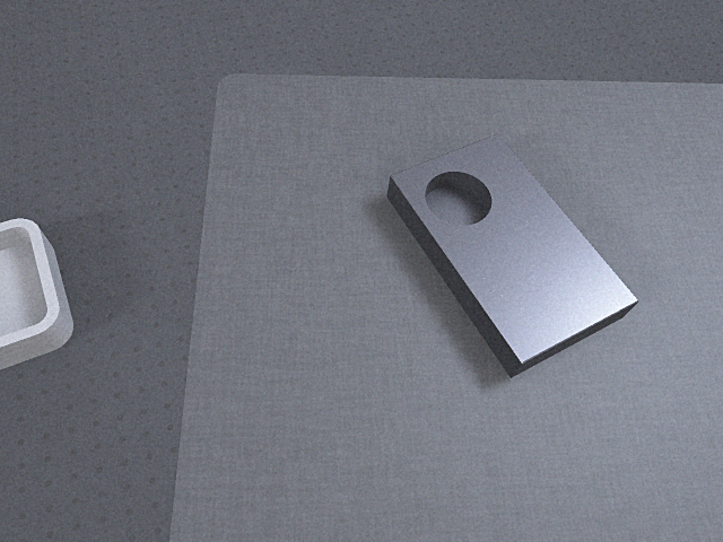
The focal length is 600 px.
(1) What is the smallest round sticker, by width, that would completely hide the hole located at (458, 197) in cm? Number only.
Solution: 2.9
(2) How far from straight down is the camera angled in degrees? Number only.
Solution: 31
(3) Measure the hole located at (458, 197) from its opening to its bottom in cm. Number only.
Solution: 1.1
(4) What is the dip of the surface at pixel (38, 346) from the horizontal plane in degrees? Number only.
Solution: 90
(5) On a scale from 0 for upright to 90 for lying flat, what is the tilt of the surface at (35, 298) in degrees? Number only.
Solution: 90
